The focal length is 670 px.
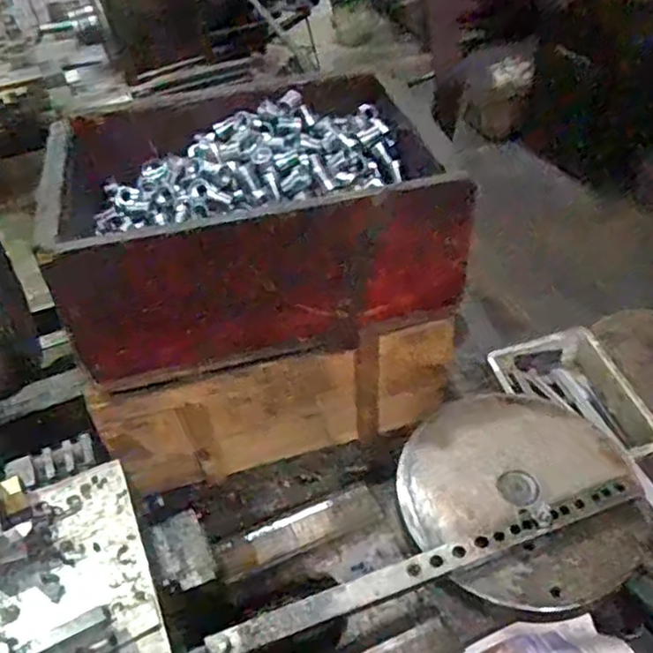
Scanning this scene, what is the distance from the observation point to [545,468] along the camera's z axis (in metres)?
0.54

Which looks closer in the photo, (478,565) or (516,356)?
(478,565)

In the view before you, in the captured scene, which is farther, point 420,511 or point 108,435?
point 108,435

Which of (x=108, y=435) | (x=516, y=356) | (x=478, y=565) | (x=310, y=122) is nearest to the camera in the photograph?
(x=478, y=565)

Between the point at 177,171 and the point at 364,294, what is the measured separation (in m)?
0.21

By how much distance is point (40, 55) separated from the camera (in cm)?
132.1

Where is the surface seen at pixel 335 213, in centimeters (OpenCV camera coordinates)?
(0.7, -9.0, 52.9)

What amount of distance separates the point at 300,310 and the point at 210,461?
0.19 m

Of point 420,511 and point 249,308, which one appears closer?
point 420,511

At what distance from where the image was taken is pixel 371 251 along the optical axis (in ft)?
1.83

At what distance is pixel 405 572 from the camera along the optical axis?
1.554ft

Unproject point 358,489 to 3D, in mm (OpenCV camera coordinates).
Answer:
(27, 137, 559)

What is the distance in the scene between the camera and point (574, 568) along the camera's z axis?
0.48 metres

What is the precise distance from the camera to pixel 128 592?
17.12 inches

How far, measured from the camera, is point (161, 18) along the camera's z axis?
46.69 inches

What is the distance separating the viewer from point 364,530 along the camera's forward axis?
1.797 ft

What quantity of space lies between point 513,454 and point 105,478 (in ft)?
1.06

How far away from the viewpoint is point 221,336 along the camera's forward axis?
588 millimetres

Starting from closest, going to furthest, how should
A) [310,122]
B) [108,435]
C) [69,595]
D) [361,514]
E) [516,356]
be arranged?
1. [69,595]
2. [361,514]
3. [108,435]
4. [310,122]
5. [516,356]

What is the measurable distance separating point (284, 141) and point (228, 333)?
0.20 m

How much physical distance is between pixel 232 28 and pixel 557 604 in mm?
1112

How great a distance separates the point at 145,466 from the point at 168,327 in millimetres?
159

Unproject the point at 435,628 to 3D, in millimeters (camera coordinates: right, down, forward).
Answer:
(78, 217, 477)
